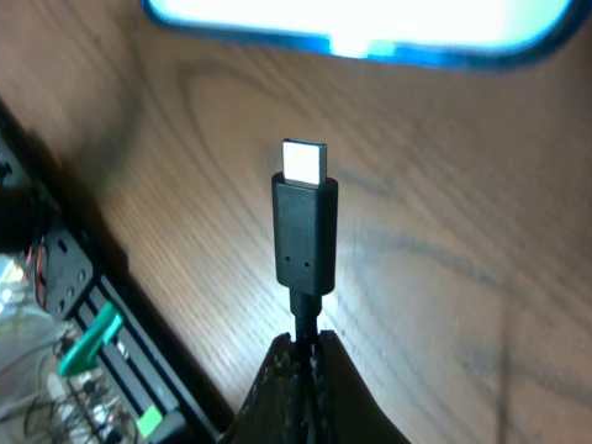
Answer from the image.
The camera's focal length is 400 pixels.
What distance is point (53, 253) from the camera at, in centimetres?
35.6
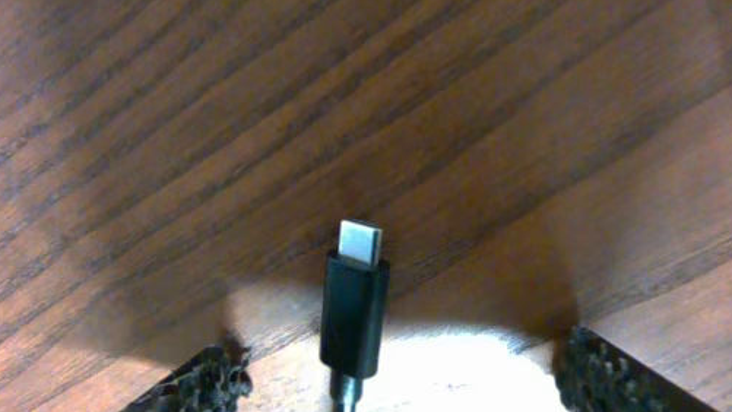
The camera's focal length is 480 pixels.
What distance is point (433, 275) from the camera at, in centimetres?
8.9
